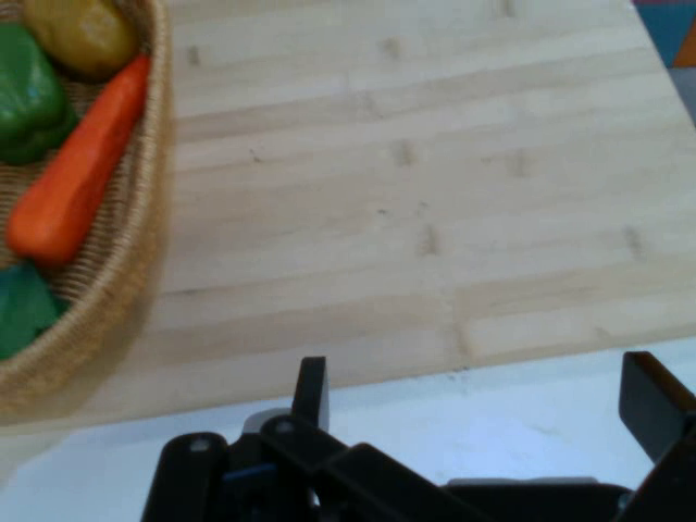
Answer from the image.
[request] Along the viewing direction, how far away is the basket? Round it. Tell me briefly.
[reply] Roughly 37 cm.
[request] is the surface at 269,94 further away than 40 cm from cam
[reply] yes
